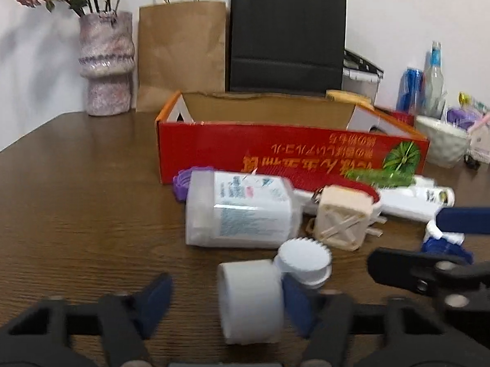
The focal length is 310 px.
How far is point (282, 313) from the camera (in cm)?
13.9
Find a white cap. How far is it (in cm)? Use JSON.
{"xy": [305, 258], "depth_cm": 20.3}
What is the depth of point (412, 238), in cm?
25.4
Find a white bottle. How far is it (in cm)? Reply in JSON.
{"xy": [434, 75], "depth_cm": 67.7}
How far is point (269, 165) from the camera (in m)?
0.32
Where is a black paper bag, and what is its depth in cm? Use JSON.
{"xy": [286, 25], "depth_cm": 57.2}
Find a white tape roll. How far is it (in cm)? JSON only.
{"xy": [250, 290], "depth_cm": 14.0}
